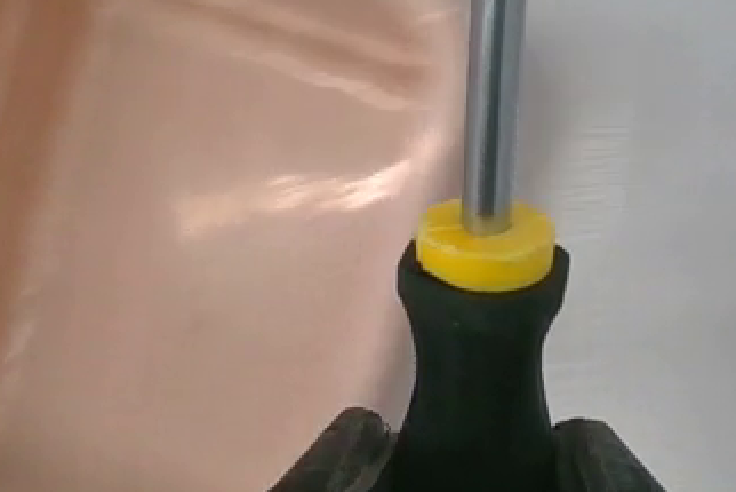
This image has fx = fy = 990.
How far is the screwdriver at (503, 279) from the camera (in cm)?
11.9
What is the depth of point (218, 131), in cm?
38.1
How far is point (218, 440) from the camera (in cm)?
40.1
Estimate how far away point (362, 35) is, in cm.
35.9
